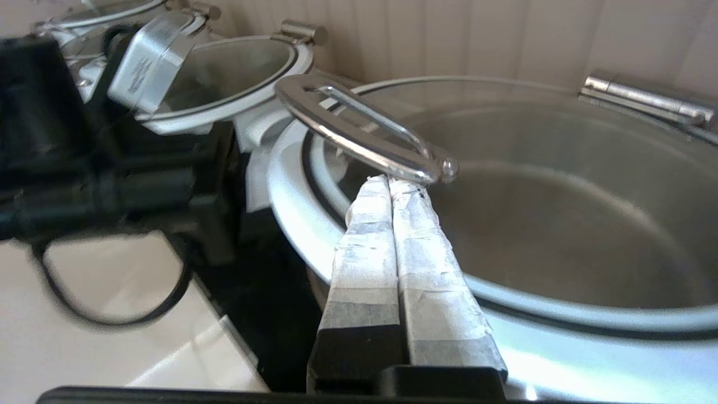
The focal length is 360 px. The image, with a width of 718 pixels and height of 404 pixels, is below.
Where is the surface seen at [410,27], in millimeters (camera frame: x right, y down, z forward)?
(72, -259, 527)

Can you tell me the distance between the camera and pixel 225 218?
216 millimetres

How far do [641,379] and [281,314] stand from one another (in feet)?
0.98

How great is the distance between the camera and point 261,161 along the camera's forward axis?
0.24m

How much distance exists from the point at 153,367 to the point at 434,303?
34.9cm

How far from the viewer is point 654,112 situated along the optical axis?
1.059ft

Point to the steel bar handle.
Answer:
(359, 135)

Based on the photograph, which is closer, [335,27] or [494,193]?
[494,193]

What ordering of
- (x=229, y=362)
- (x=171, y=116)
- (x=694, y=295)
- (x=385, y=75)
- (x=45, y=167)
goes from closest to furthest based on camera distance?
(x=45, y=167) < (x=694, y=295) < (x=229, y=362) < (x=171, y=116) < (x=385, y=75)

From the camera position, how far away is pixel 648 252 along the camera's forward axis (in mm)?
286

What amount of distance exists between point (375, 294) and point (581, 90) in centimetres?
38.8

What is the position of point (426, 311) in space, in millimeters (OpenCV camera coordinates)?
(14, 23, 78)

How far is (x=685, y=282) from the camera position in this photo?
0.26 m

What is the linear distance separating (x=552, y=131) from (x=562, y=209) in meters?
0.08

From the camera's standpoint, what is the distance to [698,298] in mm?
246

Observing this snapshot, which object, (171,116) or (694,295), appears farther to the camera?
(171,116)

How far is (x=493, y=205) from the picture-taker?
366mm

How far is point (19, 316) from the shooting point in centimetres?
39.7
